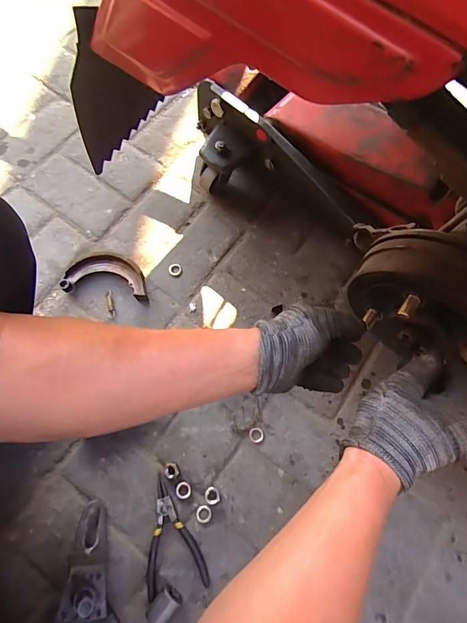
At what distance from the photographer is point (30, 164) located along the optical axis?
707 mm

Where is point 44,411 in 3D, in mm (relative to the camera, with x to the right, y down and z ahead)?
(-136, 71, 289)

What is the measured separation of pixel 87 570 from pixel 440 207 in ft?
2.167

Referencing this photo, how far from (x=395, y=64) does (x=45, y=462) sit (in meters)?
0.635

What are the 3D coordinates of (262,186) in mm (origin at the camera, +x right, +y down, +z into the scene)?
(57, -245, 730)

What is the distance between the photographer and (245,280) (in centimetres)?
67.5

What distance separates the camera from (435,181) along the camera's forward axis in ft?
1.712

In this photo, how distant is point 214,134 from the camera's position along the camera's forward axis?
25.70 inches

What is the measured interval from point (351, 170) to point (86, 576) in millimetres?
638

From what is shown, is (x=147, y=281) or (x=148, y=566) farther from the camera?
(x=147, y=281)

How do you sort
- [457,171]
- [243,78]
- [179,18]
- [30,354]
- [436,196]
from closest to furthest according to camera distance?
[179,18]
[30,354]
[457,171]
[436,196]
[243,78]

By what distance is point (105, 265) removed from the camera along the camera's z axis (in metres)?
0.643

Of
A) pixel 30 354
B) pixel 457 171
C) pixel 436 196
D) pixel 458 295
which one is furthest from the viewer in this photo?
pixel 436 196

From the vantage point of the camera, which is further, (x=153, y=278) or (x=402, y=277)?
(x=153, y=278)

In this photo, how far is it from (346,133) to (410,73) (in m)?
0.492

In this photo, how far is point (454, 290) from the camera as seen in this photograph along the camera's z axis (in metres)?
0.336

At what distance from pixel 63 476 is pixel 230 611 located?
40.5 centimetres

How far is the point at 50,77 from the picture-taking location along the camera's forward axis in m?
0.751

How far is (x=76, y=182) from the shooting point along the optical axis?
697 mm

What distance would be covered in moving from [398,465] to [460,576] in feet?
1.381

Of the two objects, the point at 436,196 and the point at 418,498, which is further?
the point at 418,498

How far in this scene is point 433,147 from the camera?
36.5cm

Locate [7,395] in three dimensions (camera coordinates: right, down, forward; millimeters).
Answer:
(-157, 57, 278)
